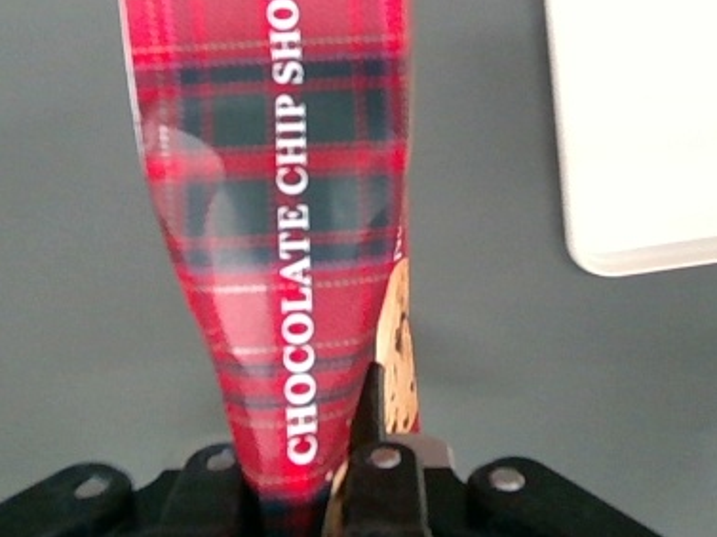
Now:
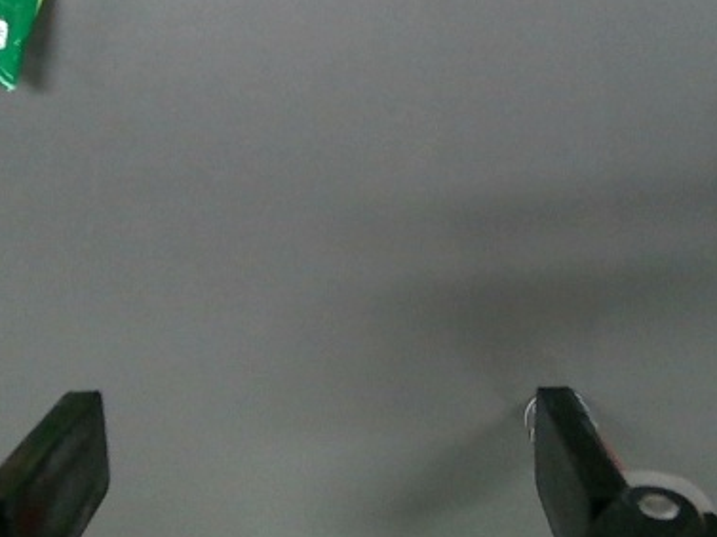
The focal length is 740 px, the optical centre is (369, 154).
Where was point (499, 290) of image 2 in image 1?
hidden
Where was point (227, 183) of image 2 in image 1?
[5, 103]
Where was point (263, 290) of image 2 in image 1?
[56, 206]
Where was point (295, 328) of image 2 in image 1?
[93, 242]
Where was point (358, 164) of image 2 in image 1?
hidden
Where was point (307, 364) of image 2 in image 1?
[109, 276]
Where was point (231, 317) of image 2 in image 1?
[29, 234]
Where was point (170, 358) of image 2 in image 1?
out of view
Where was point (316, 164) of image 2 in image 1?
[90, 79]
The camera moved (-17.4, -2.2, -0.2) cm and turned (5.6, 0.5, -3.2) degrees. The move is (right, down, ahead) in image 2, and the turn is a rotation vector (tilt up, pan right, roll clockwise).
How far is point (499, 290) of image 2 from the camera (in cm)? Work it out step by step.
Match in image 1: hidden, so can't triangulate
Depth ≈ 57.7 cm
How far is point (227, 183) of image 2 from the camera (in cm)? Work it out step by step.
Match in image 1: (5, 103)
Lens distortion: small
Corrected for the turn = (5, 103) rotated by (-5.6, -0.5, 3.2) degrees = (0, 155)
Shift in x = 0 − 227 = -227 px
Pixels from centre = 0 − 369 = -369 px
Depth = (focal length × move right − pixels from centre × move ahead) ÷ shift = (740 × (-17.4) − (-369) × (-0.2)) ÷ (-227) = (-12876 − 73.8) ÷ (-227) = -12949.8 ÷ (-227) = 57.0 cm
